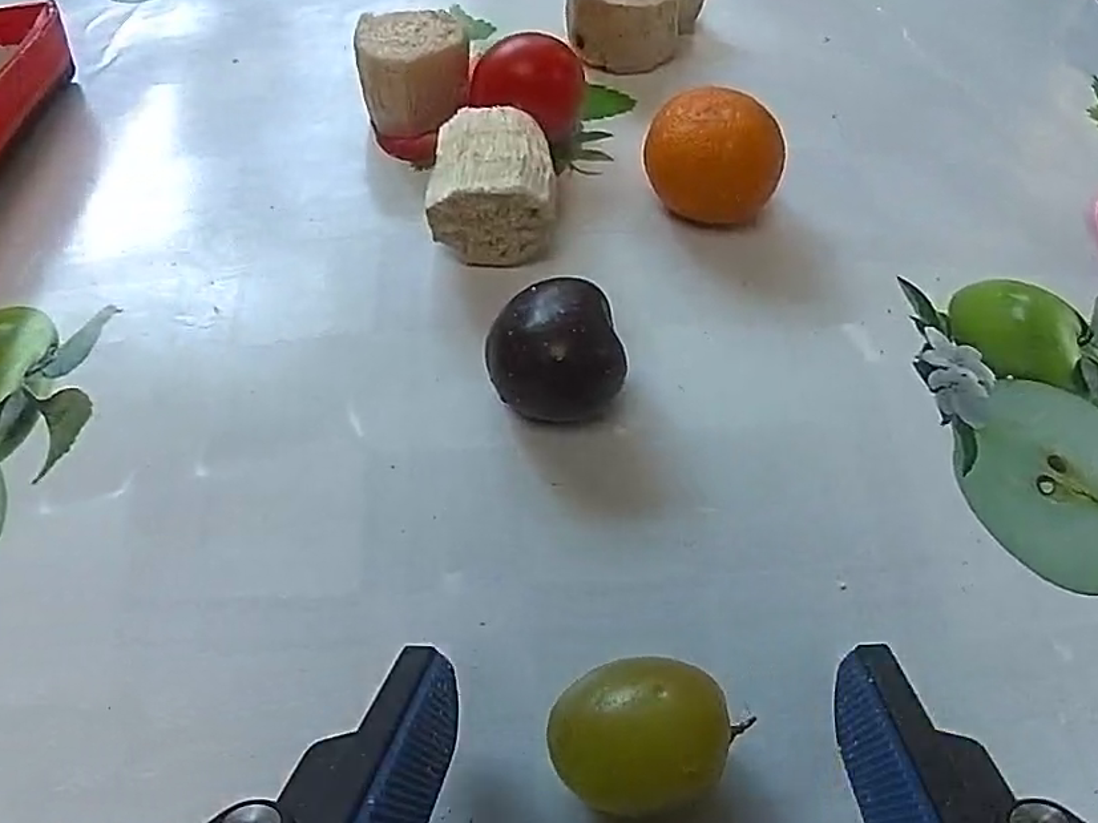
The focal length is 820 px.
1. Quick check: the dark plum wider than 40 mm?
No
2. Is the red tomato or the green grape-like fruit the nearer one?
The green grape-like fruit
3. How far is the green grape-like fruit seen at column 640, row 733 located from the red tomato seen at column 527, row 81? Roughly is fine.
154 mm
4. how wide is the green grape-like fruit, more than 51 mm?
No
